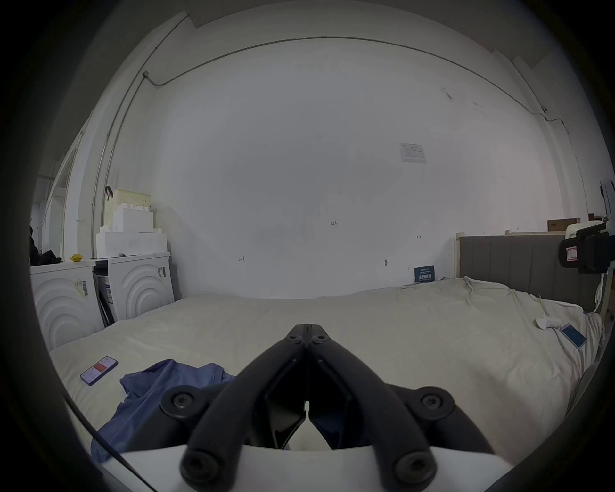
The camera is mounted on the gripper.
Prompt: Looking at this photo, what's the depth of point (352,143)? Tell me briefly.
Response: Approximately 44.9 inches.

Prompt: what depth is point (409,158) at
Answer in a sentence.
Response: The depth is 44.0 inches.

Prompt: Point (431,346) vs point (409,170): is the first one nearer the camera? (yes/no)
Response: yes

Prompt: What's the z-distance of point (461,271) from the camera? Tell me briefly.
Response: Approximately 38.5 inches.

